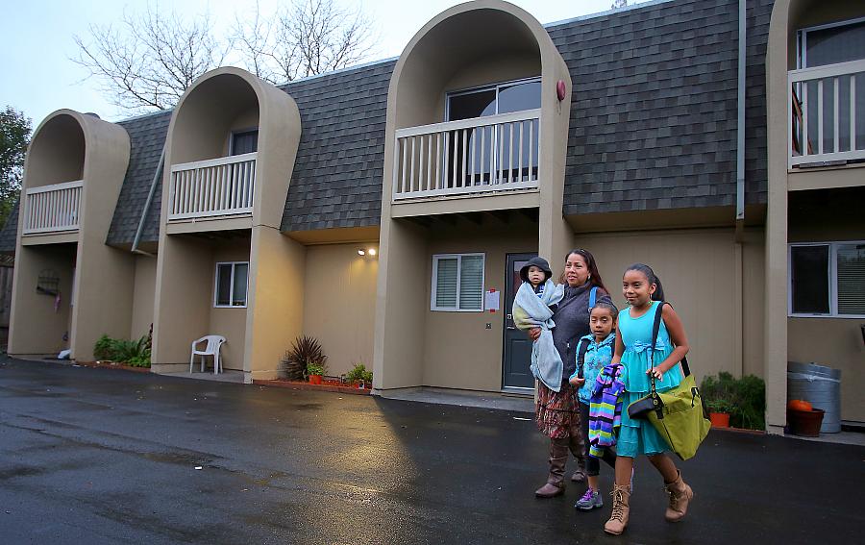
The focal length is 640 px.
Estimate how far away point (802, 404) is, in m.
7.270
